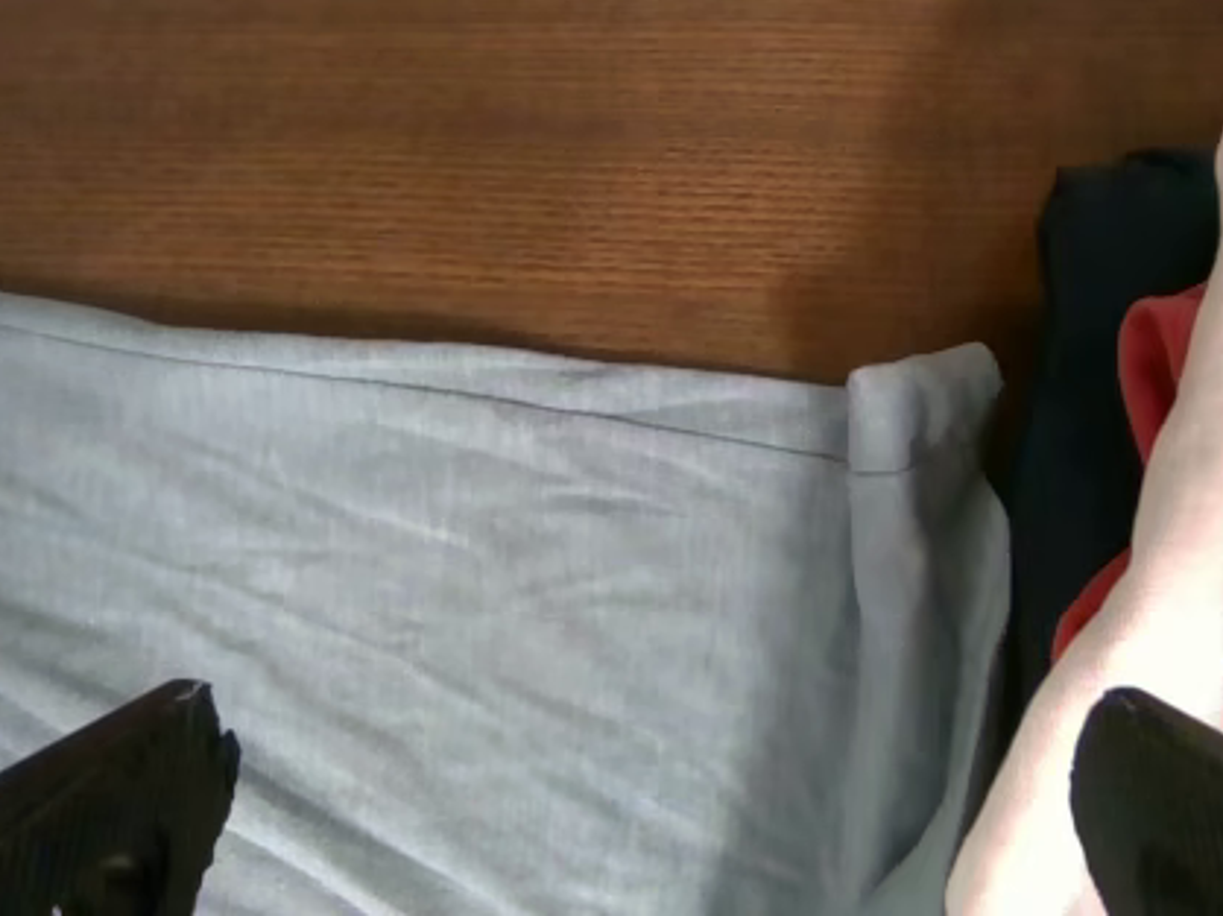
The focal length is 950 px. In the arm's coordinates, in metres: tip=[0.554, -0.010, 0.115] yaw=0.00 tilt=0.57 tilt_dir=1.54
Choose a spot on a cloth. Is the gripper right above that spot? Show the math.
Cloth: at (577, 604)
Going straight down, the gripper lands at: (642, 616)
Offset right in the image ≈ -0.015 m
Offset up in the image ≈ 0.003 m
Image right, in the arm's axes = (cos(yaw), sin(yaw)) = (cos(0.00), sin(0.00)) = (1.000, 0.000)
Image up, in the arm's axes = (-sin(yaw), cos(yaw)) = (0.000, 1.000)
Move = offset right × image right + offset up × image up = -0.015 × (1.000, 0.000) + 0.003 × (0.000, 1.000) = (-0.015, 0.003) m
Target = tip + move = (0.554, -0.010) + (-0.015, 0.003) = (0.539, -0.007) m
Distance to move = √((-0.015)² + 0.003²) = 0.015 m
Lined up (within 0.02 m)? 0.015 < 0.02, so yes
